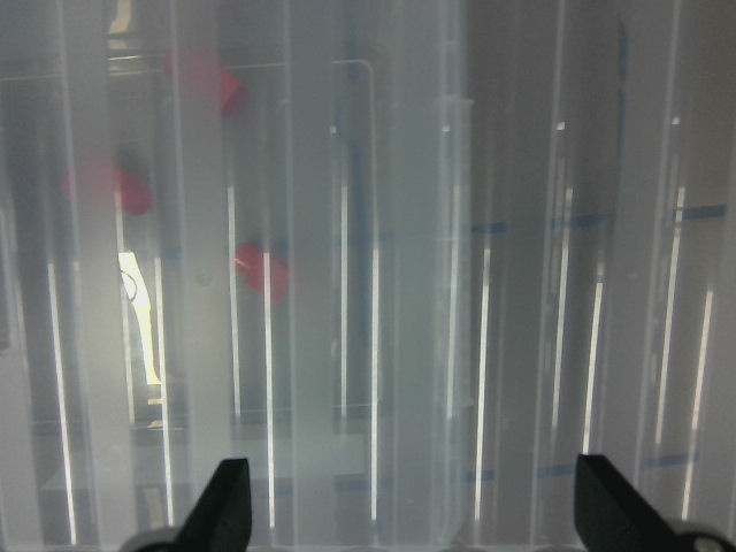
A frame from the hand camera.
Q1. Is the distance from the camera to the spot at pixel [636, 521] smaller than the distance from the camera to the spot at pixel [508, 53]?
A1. yes

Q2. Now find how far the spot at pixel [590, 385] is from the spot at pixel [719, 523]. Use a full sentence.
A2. The distance of the spot at pixel [719, 523] from the spot at pixel [590, 385] is about 201 millimeters.

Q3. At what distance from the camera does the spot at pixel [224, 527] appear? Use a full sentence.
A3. The picture puts the spot at pixel [224, 527] at a depth of 121 millimeters.

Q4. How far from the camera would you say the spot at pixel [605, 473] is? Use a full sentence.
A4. Relative to the camera, the spot at pixel [605, 473] sits at a depth of 132 millimeters.

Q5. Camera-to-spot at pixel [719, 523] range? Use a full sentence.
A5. The spot at pixel [719, 523] appears at a camera distance of 527 millimeters.

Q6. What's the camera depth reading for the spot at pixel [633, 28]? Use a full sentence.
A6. From the lens, the spot at pixel [633, 28] is about 458 millimeters away.

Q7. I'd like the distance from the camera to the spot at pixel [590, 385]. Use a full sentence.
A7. Looking through the camera, the spot at pixel [590, 385] is about 505 millimeters away.

